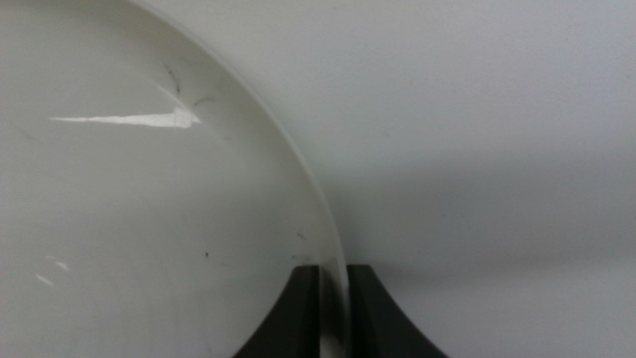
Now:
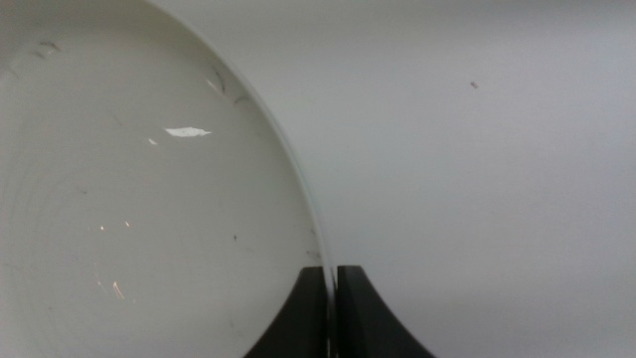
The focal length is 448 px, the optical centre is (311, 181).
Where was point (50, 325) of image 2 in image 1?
out of view
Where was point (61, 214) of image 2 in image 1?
out of view
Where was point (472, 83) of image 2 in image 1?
out of view
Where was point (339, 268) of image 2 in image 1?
on the gripper
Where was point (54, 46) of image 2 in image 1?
out of view
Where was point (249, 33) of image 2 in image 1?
out of view
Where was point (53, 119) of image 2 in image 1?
out of view
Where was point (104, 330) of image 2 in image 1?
out of view
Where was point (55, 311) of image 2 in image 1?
out of view
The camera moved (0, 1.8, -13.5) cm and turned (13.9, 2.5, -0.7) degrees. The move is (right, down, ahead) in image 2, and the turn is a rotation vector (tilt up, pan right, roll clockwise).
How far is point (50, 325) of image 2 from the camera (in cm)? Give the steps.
Same point in image 1: out of view, so can't triangulate
Estimated depth ~ 13.5 cm
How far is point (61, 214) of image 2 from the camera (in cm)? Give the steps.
Same point in image 1: out of view, so can't triangulate
Estimated depth ~ 13.2 cm
